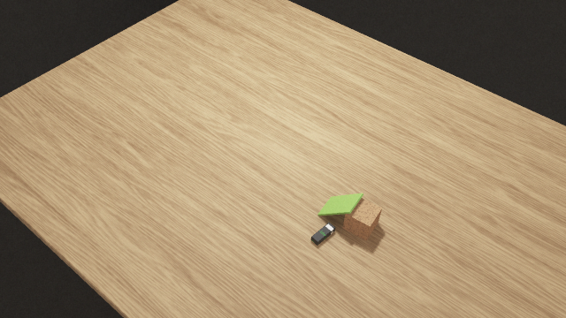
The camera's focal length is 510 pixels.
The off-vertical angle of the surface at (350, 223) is 0 degrees.
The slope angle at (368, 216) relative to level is 1 degree.
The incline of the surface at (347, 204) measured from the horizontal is 42 degrees.
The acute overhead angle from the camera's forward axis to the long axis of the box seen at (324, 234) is 45 degrees.
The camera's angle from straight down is 42 degrees.
